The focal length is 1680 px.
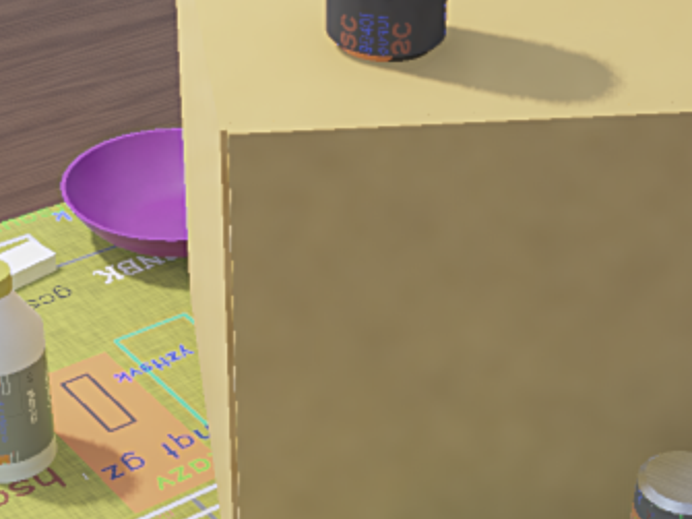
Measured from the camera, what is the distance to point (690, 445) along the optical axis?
0.961 meters

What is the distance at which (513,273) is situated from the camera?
2.874 ft

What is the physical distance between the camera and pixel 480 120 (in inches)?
32.44

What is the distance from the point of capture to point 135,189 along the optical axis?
1.390 metres

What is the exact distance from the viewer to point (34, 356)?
3.487 feet

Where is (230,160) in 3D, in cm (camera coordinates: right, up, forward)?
(-5.5, 4.7, 81.5)

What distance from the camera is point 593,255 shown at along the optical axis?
0.877m

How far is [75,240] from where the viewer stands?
4.403 feet

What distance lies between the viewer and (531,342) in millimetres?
902

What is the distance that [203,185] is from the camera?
3.242 feet
